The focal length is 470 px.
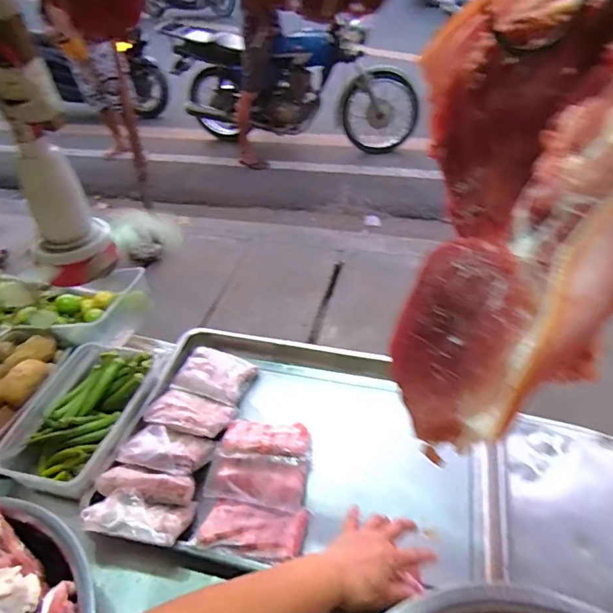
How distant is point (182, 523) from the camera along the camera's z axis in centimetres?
63.9

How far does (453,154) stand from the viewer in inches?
16.01

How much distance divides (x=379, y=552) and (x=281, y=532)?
5.83 inches

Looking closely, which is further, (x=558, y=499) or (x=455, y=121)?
(x=558, y=499)

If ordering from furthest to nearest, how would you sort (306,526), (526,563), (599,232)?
(306,526) → (526,563) → (599,232)

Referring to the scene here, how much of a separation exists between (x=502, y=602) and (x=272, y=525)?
0.946ft

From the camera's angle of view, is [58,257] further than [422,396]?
Yes

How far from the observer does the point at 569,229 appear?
238 millimetres

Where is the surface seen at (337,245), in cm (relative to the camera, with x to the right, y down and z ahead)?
(15.1, -30.3, 234.8)

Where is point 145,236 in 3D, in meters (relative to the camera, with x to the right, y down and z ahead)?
(-0.777, -0.340, 2.274)

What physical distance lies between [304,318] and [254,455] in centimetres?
133.8

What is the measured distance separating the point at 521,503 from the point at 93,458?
0.622 m

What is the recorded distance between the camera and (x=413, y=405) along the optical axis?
29.3 cm

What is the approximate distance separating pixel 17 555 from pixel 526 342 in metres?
0.604

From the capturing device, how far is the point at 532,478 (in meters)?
0.720

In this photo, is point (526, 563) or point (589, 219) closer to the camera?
point (589, 219)

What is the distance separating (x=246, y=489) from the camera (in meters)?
0.673

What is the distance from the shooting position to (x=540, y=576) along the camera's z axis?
0.604 meters

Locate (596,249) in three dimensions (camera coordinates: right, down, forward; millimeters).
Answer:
(141, -28, 232)

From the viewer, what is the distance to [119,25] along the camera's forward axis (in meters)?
0.346

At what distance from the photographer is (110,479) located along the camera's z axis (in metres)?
0.647

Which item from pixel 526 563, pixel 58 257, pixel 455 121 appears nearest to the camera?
pixel 455 121

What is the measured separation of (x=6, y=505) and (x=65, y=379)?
274mm
